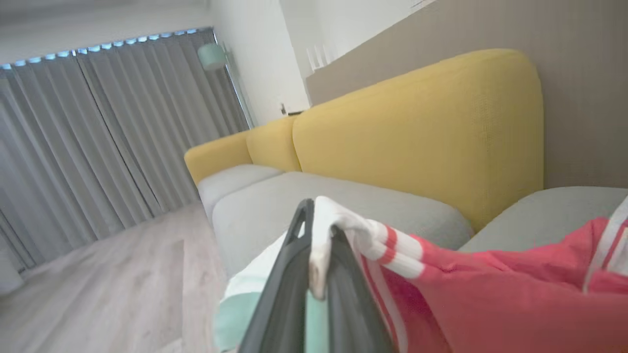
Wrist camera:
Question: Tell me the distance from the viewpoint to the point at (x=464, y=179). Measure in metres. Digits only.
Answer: 0.61

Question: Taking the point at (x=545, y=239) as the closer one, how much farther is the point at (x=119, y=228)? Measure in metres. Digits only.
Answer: 2.49

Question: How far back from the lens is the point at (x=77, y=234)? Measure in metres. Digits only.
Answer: 2.64

